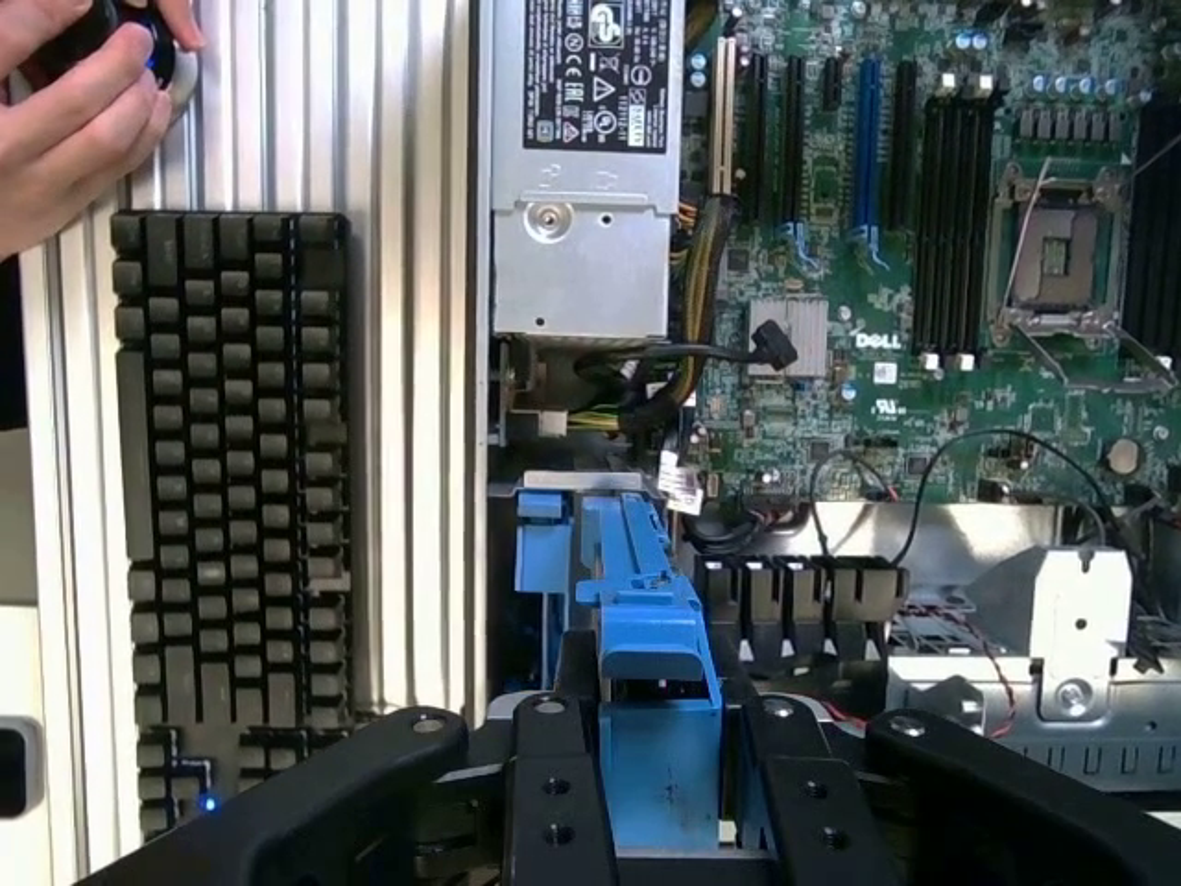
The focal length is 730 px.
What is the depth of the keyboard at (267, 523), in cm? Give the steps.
Actual size ≈ 12.0 cm
Opposite edges: (127, 525), (347, 522)
Size in pixels = √((347 − 127)² + (525 − 522)²) = 220 px
Depth = focal length × actual size ÷ size in pixels = 730 × 12.0 ÷ 220 = 39.8 cm
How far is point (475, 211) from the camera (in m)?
0.262
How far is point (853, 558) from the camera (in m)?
0.371
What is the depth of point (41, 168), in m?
0.355
